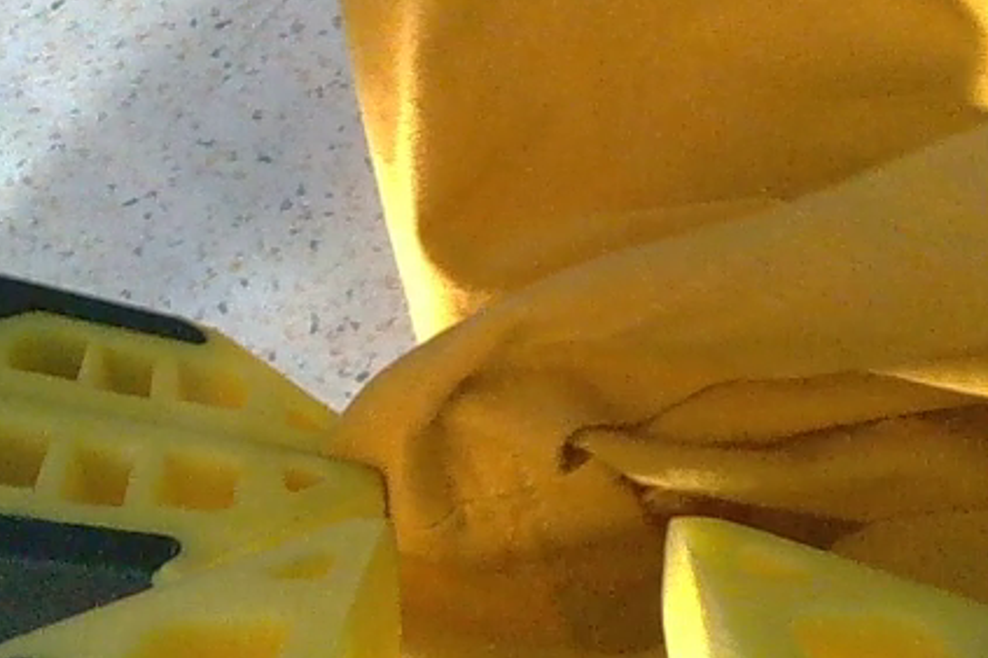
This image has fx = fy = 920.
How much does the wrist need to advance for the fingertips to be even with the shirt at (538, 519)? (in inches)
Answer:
1.4 inches or so.
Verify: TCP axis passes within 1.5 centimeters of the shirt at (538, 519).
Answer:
nope
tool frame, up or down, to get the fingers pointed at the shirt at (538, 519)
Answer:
Move the gripper down.
